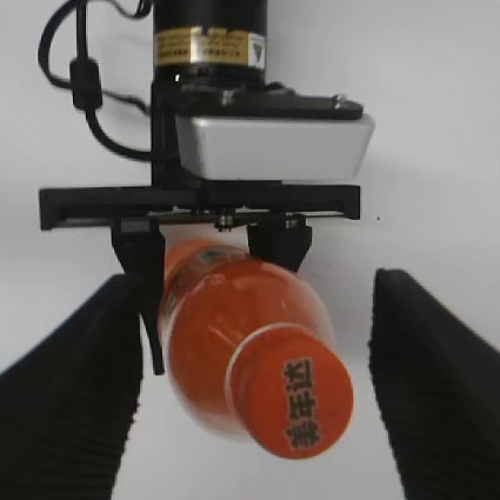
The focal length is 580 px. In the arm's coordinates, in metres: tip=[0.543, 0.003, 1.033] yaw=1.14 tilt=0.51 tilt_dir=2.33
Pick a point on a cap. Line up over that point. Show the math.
Cap: pixel (293, 392)
Where the gripper would land: (208, 278)
Offset right in the picture ≈ 0.013 m
Offset up in the picture ≈ -0.023 m
Picture right, in the arm's axes = (cos(yaw), sin(yaw)) = (cos(1.14), sin(1.14)) = (0.418, 0.909)
Picture up, in the arm's axes = (-sin(yaw), cos(yaw)) = (-0.909, 0.418)
Move = offset right × picture right + offset up × picture up = 0.013 × (0.418, 0.909) + (-0.023) × (-0.909, 0.418) = (0.026, 0.002) m
Target = tip + move = (0.543, 0.003) + (0.026, 0.002) = (0.569, 0.005) m
Distance to move = √(0.026² + 0.002²) = 0.026 m
Lined up to begin with (within 0.02 m)? 0.026 ≥ 0.02, so no
